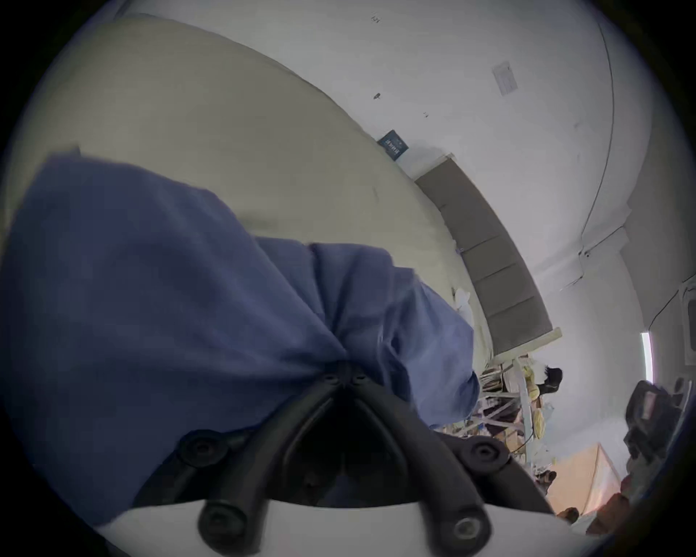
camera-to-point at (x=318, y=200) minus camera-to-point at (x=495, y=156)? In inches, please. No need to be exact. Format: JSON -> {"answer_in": -35}
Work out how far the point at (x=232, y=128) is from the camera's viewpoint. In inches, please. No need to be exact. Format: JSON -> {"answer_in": 6}
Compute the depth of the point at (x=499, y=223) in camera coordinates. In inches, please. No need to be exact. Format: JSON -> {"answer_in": 30}
